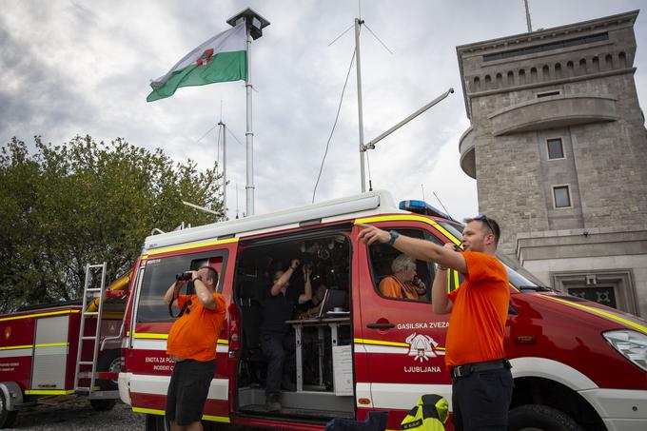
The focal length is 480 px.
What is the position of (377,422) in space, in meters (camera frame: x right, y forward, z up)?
(0.29, 2.63, -1.13)

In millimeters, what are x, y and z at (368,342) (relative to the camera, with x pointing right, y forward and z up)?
(420, 4488, -1186)

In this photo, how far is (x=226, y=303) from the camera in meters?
5.70

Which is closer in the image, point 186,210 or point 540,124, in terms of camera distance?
point 186,210

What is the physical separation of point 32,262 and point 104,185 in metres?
4.49

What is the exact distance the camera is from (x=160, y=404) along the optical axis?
231 inches

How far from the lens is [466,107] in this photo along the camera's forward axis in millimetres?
35469

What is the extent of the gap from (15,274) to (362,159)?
16048mm

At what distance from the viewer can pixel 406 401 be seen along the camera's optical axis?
4180mm

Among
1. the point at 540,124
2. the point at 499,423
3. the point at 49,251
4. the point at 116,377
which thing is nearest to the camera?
the point at 499,423

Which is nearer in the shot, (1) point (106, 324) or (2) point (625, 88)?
(1) point (106, 324)

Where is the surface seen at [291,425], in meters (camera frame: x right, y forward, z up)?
(-0.33, 5.04, -2.19)

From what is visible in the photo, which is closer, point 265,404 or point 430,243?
point 430,243

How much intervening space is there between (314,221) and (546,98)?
1113 inches

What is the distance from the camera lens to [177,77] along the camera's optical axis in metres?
13.8

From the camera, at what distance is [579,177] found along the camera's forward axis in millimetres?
28922

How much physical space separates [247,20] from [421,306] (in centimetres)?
1264

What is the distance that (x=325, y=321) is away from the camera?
18.0 ft

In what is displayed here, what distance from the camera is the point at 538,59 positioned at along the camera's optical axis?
102ft

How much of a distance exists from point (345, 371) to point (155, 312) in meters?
2.81

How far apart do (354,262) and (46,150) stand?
22592mm

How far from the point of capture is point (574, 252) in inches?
928

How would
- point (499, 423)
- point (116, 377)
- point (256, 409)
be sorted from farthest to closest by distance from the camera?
point (116, 377)
point (256, 409)
point (499, 423)
